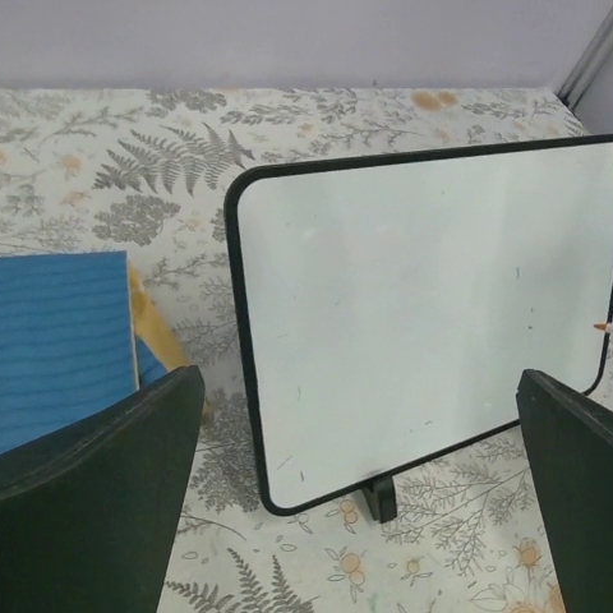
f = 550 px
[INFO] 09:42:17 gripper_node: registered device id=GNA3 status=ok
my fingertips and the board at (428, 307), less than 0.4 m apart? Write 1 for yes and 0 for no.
1

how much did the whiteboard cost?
Can't tell the whiteboard's price from a photo.

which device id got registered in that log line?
The registered device id is GNA3.

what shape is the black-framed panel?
It's a rectangle with rounded corners.

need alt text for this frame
A blank white panel with a black border and a folded blue cloth on a floral-patterned surface, seen between two dark gripper fingers.

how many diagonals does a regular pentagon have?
A pentagon has 5 diagonals.

